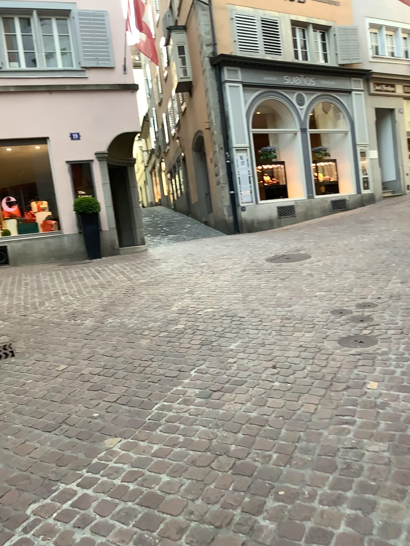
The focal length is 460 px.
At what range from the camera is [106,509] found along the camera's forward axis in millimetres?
1967

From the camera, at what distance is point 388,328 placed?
12.0 ft

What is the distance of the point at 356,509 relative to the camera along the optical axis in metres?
1.74

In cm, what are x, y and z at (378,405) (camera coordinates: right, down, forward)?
(95, 76, 249)

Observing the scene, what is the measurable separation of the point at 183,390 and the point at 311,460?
1.12m

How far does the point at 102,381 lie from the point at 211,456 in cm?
132

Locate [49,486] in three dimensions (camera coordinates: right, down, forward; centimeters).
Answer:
(-74, 105, 218)

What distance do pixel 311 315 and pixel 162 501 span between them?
8.57 ft

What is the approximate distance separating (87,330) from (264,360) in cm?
204

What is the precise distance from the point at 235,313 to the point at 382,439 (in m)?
2.49

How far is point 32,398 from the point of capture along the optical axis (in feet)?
10.4

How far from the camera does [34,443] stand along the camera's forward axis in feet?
8.47

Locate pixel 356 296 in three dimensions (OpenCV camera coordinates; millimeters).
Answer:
(1563, 302, 4664)

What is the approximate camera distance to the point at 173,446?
239 cm

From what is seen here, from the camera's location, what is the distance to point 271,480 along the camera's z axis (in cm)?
201

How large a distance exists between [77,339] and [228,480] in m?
2.67

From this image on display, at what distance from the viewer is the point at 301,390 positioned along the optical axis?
9.18 feet

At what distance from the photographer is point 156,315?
4.81m
